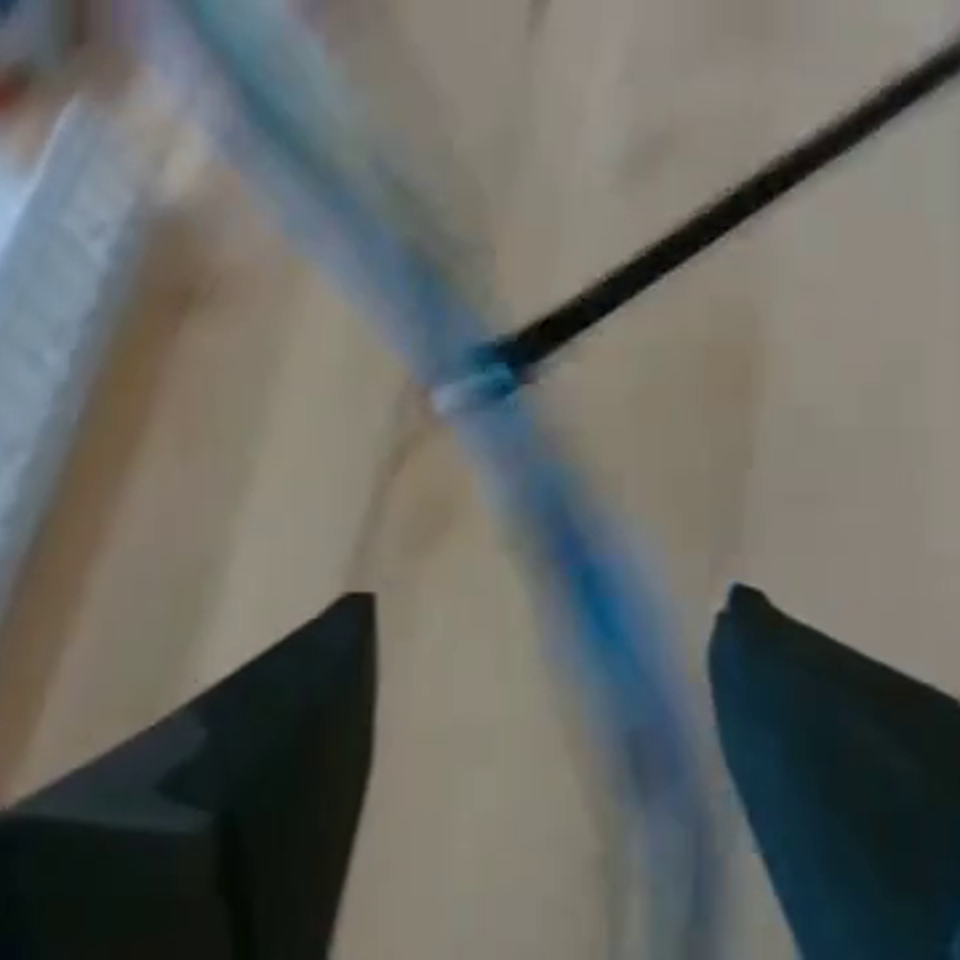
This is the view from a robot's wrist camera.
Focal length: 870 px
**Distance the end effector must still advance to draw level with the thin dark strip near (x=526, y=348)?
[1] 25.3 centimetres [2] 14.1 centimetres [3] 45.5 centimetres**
[2]

